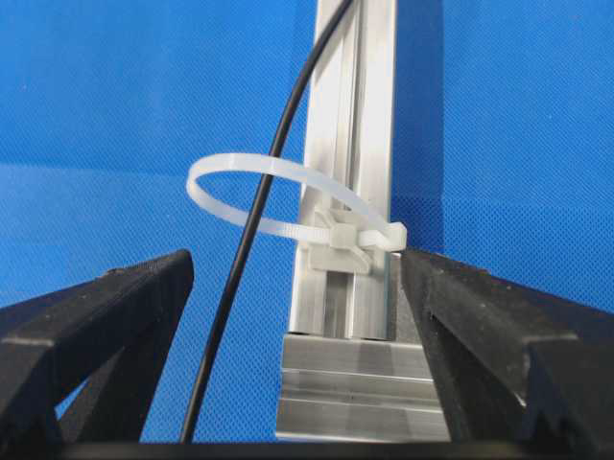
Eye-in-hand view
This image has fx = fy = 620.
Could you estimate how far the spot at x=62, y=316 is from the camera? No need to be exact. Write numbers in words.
ten centimetres
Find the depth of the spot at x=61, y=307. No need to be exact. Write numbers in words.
ten centimetres
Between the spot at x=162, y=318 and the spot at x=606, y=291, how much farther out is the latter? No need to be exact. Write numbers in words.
eight centimetres
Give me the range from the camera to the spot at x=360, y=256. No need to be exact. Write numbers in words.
nineteen centimetres
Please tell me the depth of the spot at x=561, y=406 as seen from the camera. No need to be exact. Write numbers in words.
seven centimetres
